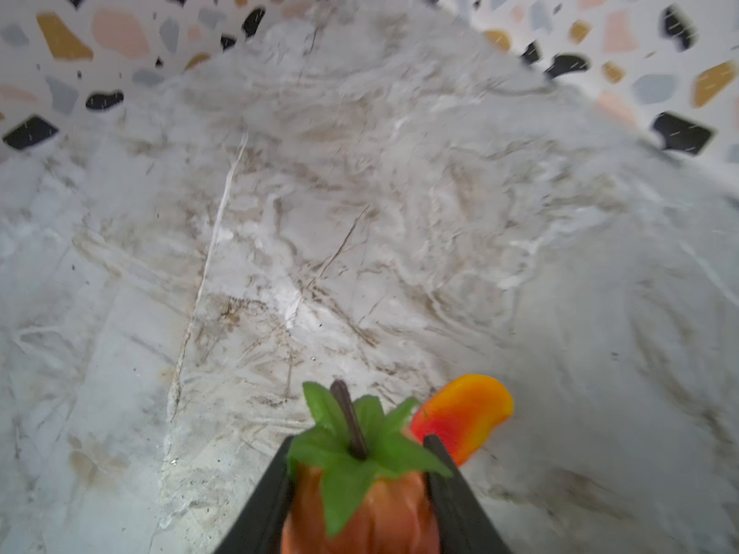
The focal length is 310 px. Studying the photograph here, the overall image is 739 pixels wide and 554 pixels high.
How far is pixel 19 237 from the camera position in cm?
31.7

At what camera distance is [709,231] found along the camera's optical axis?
1.020 ft

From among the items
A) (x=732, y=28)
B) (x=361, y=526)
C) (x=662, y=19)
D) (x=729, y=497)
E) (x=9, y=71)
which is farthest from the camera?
(x=9, y=71)

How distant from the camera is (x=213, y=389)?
0.260 meters

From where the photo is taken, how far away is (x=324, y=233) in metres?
0.316

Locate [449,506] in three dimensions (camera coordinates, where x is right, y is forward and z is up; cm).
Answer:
(1.7, 6.7, -4.5)

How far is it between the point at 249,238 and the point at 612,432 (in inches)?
13.76

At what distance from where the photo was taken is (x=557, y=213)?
0.321 meters

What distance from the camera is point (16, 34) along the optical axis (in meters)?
0.343

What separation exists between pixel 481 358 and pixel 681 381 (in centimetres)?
15.9

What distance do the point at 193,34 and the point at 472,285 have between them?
0.525 m

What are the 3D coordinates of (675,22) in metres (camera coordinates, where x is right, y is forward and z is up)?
(0.306, 0.314, 0.239)

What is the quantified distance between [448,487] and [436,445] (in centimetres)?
1.6

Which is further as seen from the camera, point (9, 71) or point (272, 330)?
point (9, 71)

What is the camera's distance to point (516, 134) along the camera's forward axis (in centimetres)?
36.4

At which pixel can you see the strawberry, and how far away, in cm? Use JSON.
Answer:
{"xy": [371, 513], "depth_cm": 6.8}

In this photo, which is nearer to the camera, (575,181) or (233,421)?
(233,421)

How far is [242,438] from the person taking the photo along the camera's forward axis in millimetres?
245
